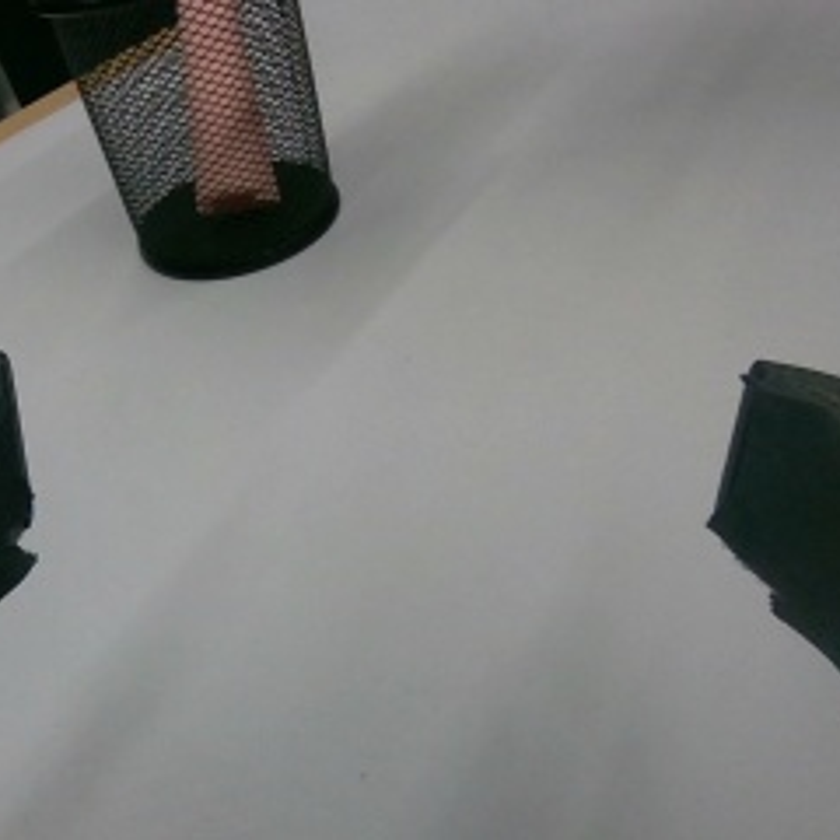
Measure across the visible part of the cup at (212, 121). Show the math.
Actual size: about 7.6 cm
Edges: (103, 145), (315, 99)
Size in the image = sqrt((315 - 103)^2 + (145 - 99)^2) = 217 px
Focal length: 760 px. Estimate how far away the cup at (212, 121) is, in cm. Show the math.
Depth = focal length * actual size / size in the image = 760 * 7.6 / 217 = 26.6 cm
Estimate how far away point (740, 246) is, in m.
0.238
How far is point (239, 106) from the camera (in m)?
0.250
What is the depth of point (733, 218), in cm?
25.0
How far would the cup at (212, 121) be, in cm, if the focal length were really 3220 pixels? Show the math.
Depth = focal length * actual size / size in the image = 3220 * 7.6 / 217 = 112.8 cm
